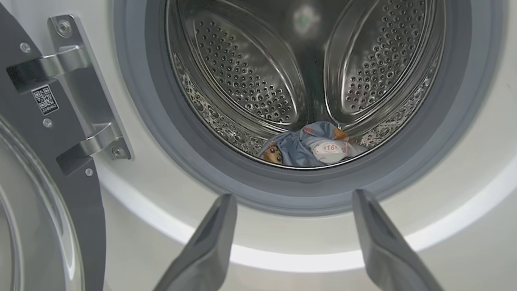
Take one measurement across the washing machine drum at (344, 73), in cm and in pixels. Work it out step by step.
True span ≈ 32.8 cm
Edge pixels: (123, 73), (490, 73)
Span in the image = 490 − 123 = 367 px
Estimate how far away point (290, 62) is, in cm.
60.4
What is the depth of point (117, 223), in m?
0.338
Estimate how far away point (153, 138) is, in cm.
30.2
